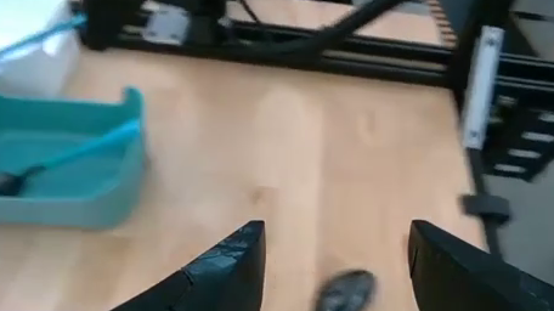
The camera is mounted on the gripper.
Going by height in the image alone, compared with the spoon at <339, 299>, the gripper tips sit higher.
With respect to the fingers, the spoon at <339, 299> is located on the right.
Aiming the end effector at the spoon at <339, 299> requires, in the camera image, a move down.
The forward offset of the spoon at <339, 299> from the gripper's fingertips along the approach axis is 20.5 cm.
